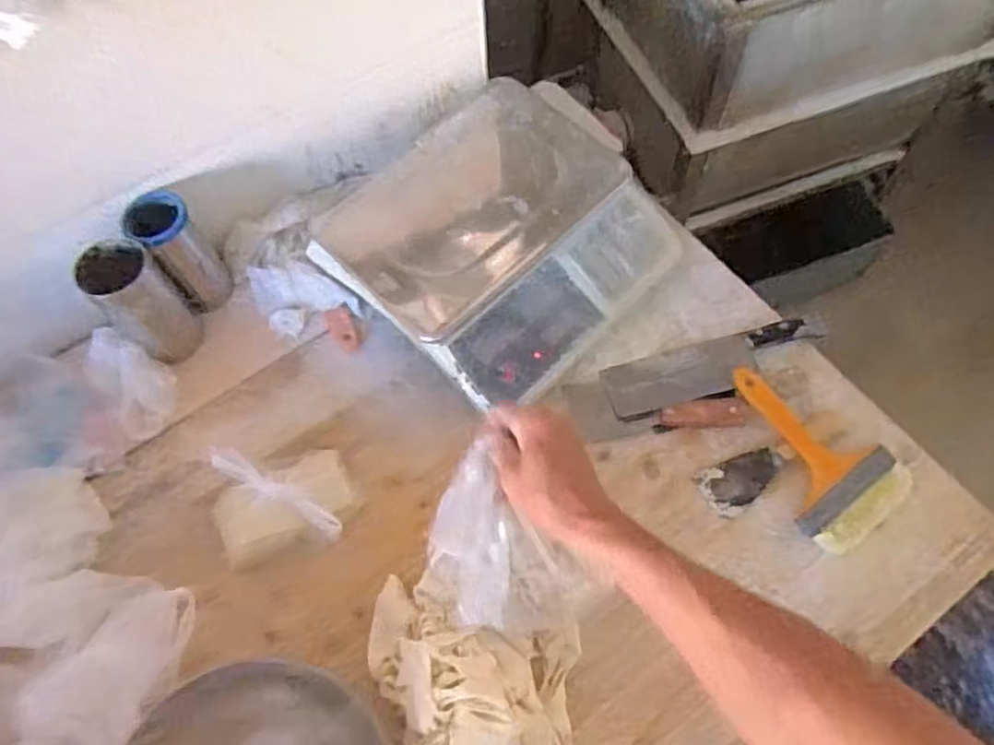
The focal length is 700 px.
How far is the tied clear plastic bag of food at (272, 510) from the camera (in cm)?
73.7
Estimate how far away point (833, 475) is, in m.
0.728
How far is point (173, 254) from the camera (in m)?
0.775
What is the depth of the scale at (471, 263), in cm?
82.7
